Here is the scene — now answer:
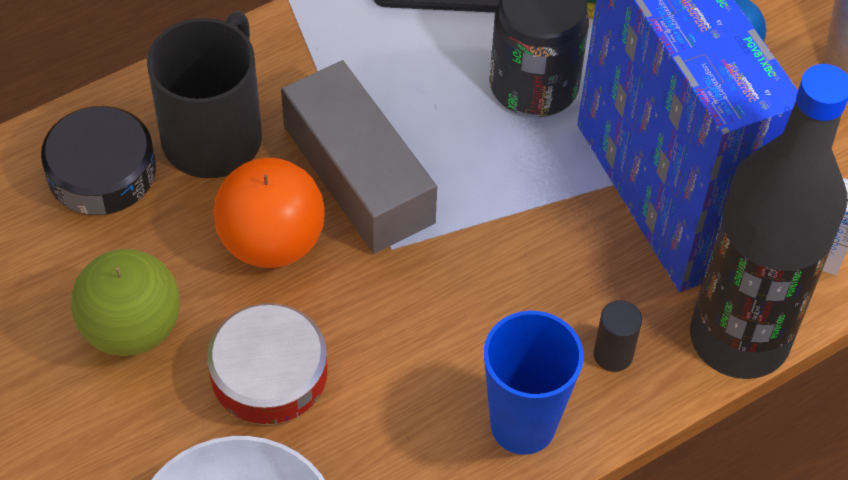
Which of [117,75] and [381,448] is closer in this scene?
[381,448]

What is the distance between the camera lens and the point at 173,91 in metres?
1.379

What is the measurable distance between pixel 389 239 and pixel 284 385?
6.20 inches

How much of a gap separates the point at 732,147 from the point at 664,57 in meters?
0.080

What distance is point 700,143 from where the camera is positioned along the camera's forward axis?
46.80 inches

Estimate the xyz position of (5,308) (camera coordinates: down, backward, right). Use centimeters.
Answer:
(5.1, -130.3, -31.1)

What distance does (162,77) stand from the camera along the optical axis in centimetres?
135.1

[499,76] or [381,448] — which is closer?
[381,448]

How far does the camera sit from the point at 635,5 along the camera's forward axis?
3.976 ft

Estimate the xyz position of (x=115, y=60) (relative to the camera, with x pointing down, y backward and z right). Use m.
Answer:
(-0.229, -2.231, -0.393)

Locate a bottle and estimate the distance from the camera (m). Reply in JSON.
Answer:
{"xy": [774, 237], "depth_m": 1.127}

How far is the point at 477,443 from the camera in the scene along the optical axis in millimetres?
1249

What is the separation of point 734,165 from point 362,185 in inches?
11.04

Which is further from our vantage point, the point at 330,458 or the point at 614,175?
the point at 614,175

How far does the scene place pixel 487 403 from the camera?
4.157 ft

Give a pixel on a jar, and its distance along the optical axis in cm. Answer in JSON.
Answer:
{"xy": [538, 54], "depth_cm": 133.5}

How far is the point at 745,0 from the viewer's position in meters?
1.408

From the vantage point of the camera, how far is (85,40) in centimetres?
224.8

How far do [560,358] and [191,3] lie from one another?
1.212 meters
